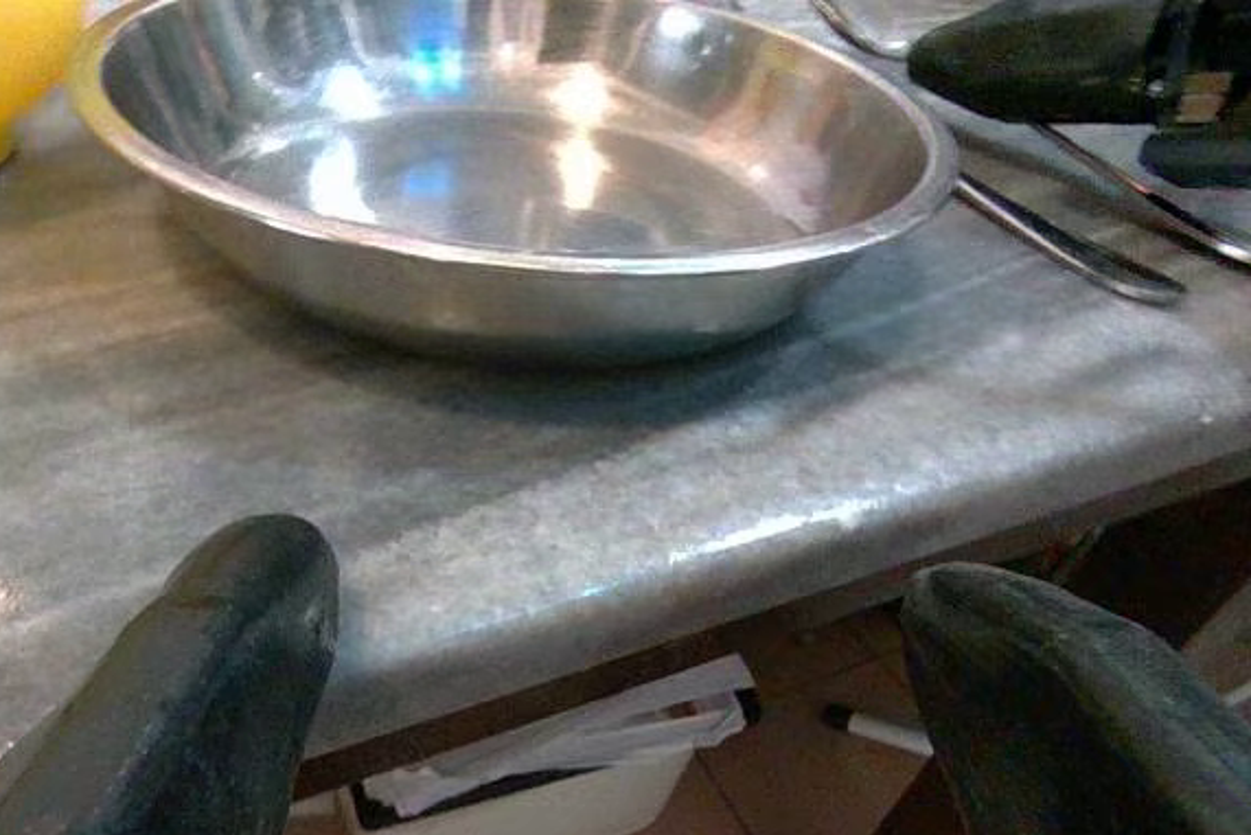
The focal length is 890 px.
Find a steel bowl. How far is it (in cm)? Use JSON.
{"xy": [505, 176], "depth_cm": 20.0}
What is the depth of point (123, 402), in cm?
13.2
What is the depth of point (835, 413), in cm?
15.1
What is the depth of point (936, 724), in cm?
9.3
